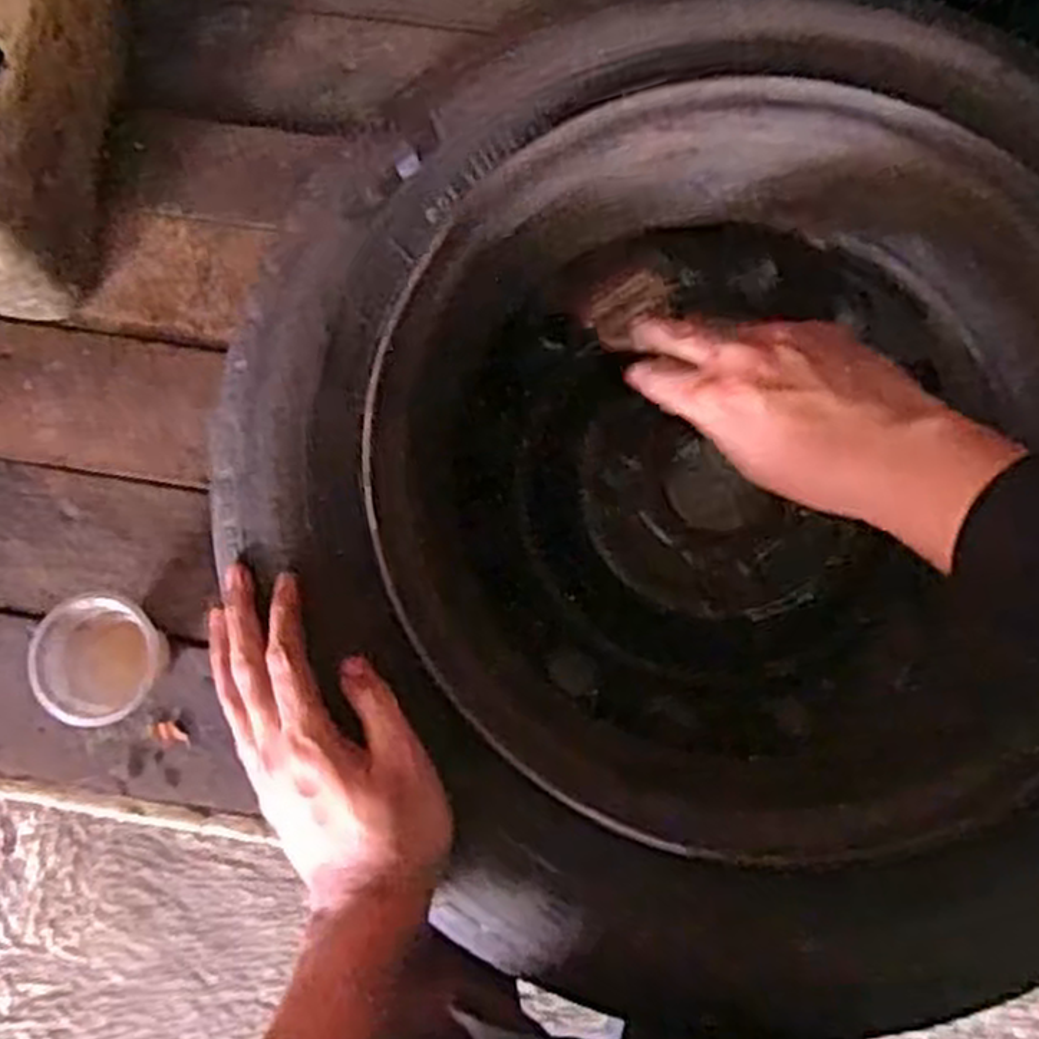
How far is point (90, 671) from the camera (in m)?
0.63
